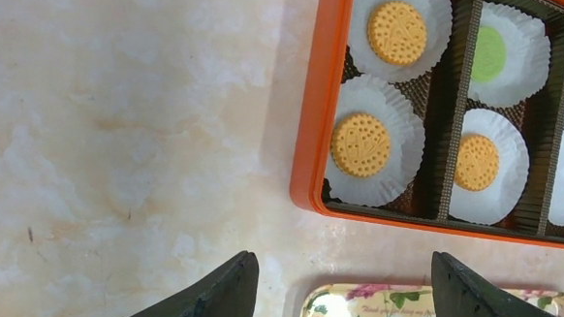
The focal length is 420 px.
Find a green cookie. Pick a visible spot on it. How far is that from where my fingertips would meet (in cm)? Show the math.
Where the fingertips would meet: at (343, 261), depth ~ 14.9 cm
Green cookie: at (488, 53), depth ~ 36.2 cm
Forward = object depth - fingertip depth = 36.2 - 14.9 = 21.3 cm
Right of the fingertips ~ 12.6 cm
Down from the fingertips ~ -15.2 cm
Straight-line distance = sqrt(forward**2 + right**2 + down**2) = sqrt(21.3**2 + 12.6**2 + (-15.2)**2) = 29.0 cm
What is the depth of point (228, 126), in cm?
29.5
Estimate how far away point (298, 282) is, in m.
0.325
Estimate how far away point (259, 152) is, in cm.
30.5
